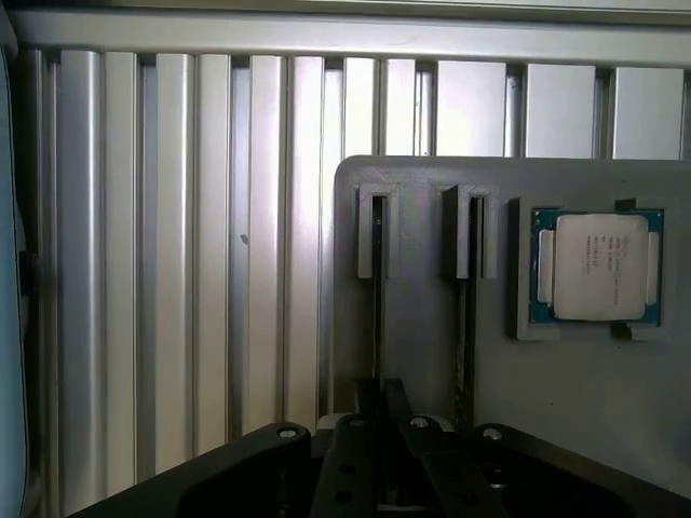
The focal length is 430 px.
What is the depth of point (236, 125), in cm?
18.6
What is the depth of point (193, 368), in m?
0.19
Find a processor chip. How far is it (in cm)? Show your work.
Position in the image: (601, 266)
Edge pixels: (598, 321), (602, 213)
Apparent size = sqrt((602 - 598)**2 + (321 - 213)**2) = 108 px
Actual size ~ 4.2 cm
Distance from the camera = focal length * actual size / apparent size = 430 * 4.2 / 108 = 16.7 cm
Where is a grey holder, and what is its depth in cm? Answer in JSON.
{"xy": [421, 355], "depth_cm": 17.8}
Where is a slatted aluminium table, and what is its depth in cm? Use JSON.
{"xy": [163, 270], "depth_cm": 18.5}
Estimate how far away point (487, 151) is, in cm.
18.4
